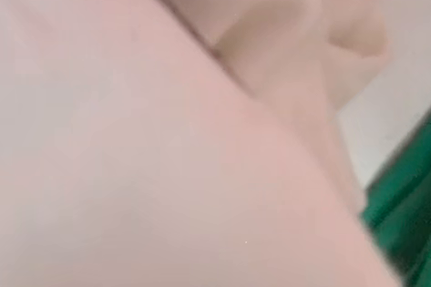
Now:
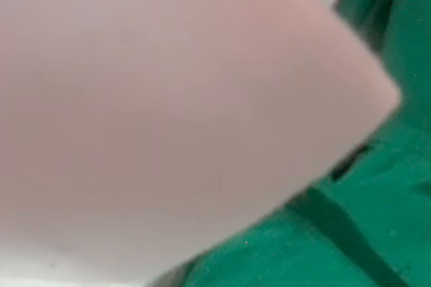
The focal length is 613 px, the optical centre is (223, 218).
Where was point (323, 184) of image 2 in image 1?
out of view
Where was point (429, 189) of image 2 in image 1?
out of view
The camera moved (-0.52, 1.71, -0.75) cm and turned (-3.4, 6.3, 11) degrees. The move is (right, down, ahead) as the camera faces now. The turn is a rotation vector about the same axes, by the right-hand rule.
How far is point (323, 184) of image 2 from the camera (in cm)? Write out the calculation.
In image 1: out of view, so can't triangulate
Depth by eye ≈ 15.1 cm
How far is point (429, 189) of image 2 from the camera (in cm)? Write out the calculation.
In image 1: out of view, so can't triangulate
Depth by eye ≈ 15.7 cm
